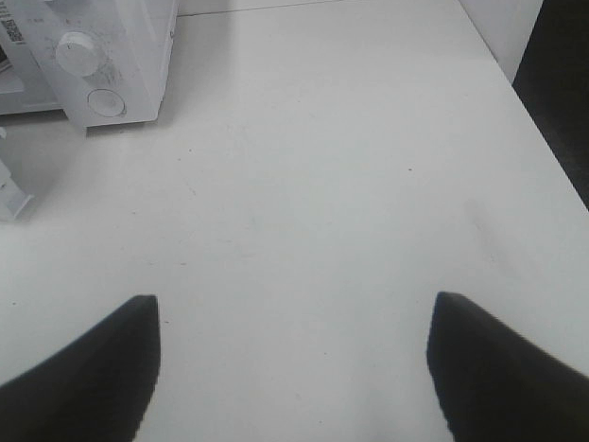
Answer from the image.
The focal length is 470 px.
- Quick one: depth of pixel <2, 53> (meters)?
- ~0.524 m
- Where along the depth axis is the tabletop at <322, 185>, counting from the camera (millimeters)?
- ~462 mm
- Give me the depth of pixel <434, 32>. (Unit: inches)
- ~24.1 in
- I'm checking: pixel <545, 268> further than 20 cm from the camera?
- yep
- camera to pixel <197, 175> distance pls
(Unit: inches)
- ~18.9 in
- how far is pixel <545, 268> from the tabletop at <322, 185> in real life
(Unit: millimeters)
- ~204 mm
